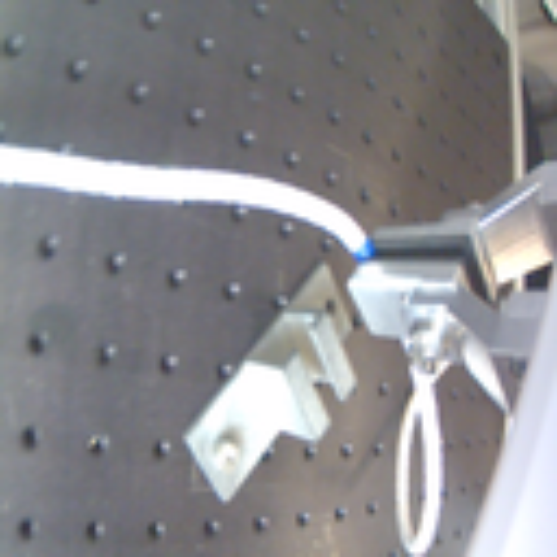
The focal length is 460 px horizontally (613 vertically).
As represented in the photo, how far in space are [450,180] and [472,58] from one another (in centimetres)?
9.1

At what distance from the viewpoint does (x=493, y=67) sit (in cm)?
34.2

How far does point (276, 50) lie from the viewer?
0.20 meters

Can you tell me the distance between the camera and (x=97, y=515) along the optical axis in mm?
150

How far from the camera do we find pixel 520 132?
0.38 meters

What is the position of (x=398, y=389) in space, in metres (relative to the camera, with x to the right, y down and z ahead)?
(0.068, 0.045, 0.249)

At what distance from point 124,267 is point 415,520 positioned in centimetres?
20.6

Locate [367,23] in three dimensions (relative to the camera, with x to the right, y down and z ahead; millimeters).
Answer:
(52, -109, 243)

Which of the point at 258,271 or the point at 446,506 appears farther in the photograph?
the point at 446,506

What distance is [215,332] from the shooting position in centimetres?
18.2

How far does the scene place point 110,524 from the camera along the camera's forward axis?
15.3cm

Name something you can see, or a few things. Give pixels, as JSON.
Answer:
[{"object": "cable", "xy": [180, 189]}]

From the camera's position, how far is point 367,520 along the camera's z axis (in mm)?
233

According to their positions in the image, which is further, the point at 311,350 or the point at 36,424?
the point at 311,350

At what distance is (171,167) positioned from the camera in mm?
172

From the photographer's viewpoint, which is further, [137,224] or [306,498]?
[306,498]

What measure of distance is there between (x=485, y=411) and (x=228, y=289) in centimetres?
22.4

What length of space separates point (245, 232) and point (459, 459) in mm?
199
